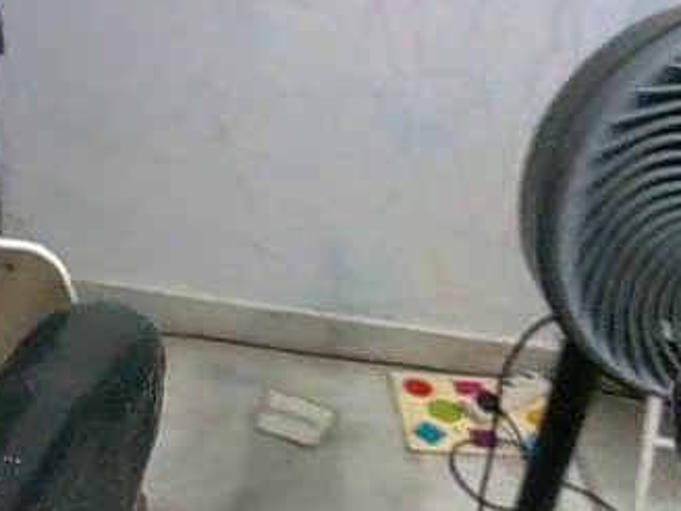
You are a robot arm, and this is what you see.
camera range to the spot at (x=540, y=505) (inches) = 29.2
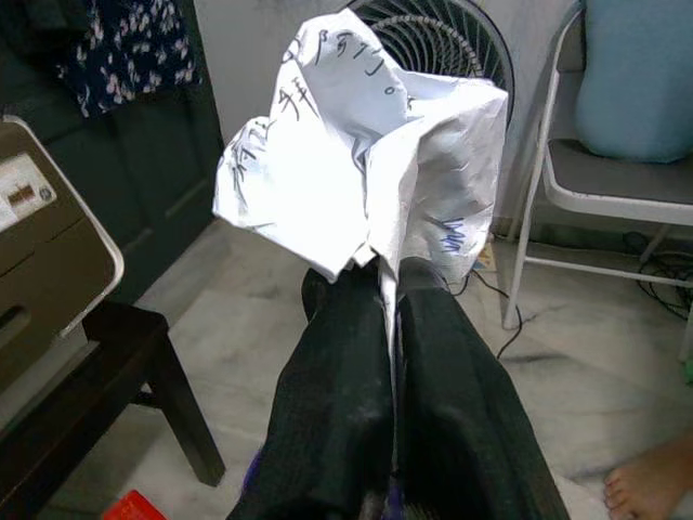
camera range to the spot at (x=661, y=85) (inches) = 36.5
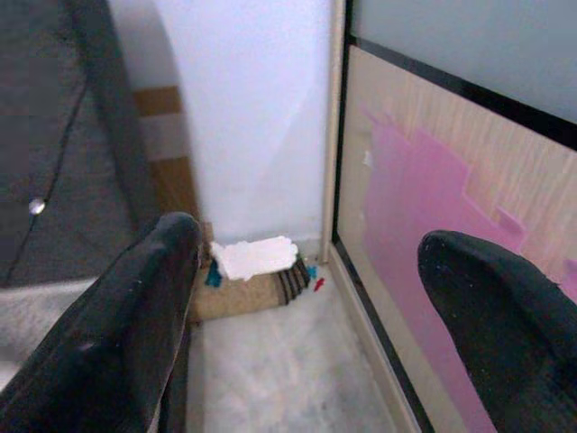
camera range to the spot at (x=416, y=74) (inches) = 23.6
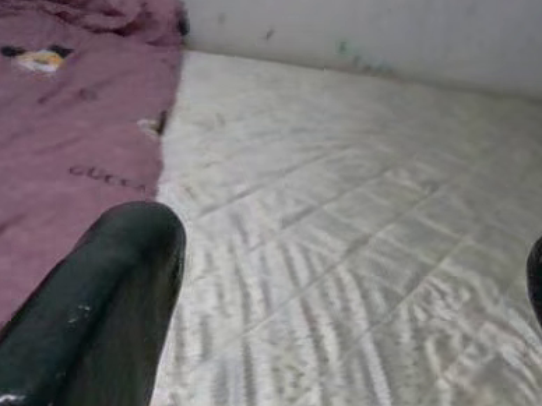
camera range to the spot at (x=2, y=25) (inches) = 44.5
